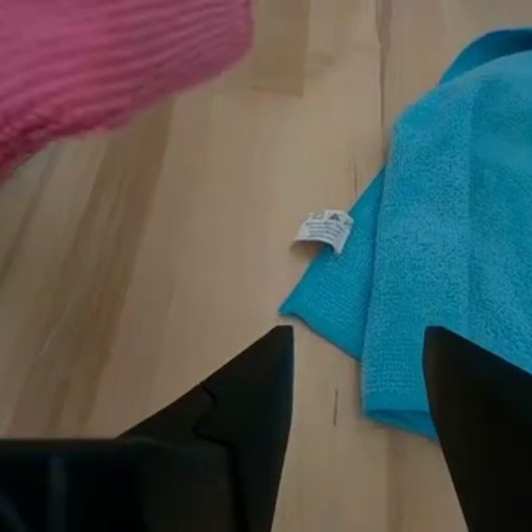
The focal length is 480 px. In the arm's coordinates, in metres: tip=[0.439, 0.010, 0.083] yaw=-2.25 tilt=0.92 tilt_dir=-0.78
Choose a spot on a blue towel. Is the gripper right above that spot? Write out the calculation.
Blue towel: pixel (528, 222)
Going straight down, the gripper lands at: (323, 439)
Offset right in the image ≈ 0.094 m
Offset up in the image ≈ 0.097 m
Image right, in the arm's axes = (cos(yaw), sin(yaw)) = (cos(-2.25), sin(-2.25)) = (-0.628, -0.778)
Image up, in the arm's axes = (-sin(yaw), cos(yaw)) = (0.778, -0.628)
Move = offset right × image right + offset up × image up = 0.094 × (-0.628, -0.778) + 0.097 × (0.778, -0.628) = (0.016, -0.134) m
Target = tip + move = (0.439, 0.010) + (0.016, -0.134) = (0.455, -0.124) m
Length of the move = √(0.016² + (-0.134)²) = 0.135 m
Lined up (within 0.02 m)? 0.135 ≥ 0.02, so no
